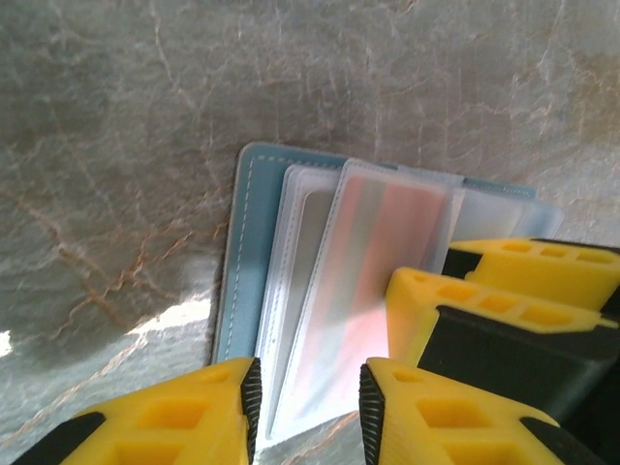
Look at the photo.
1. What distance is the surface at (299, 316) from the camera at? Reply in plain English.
The estimated depth of the surface at (299, 316) from the camera is 12 cm.
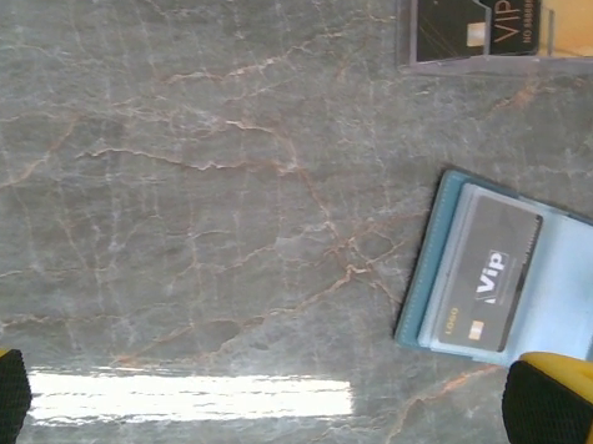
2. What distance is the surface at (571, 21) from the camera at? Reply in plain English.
The estimated depth of the surface at (571, 21) from the camera is 24 cm.
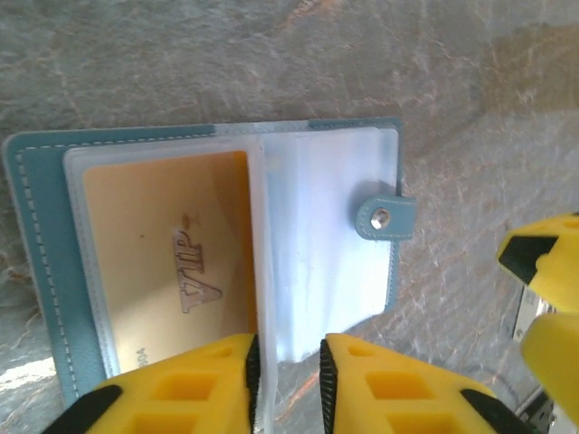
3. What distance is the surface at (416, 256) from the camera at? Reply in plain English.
The estimated depth of the surface at (416, 256) from the camera is 22 cm.
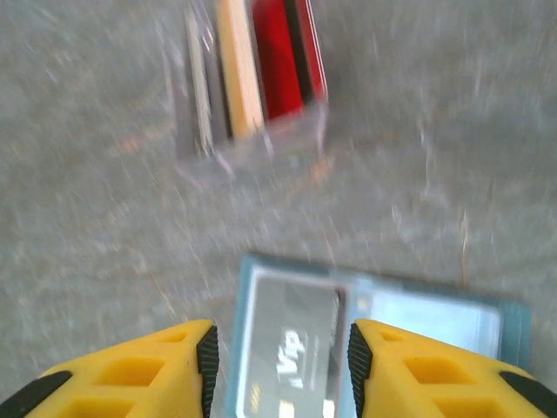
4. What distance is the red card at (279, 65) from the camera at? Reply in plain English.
The estimated depth of the red card at (279, 65) from the camera is 17 cm.
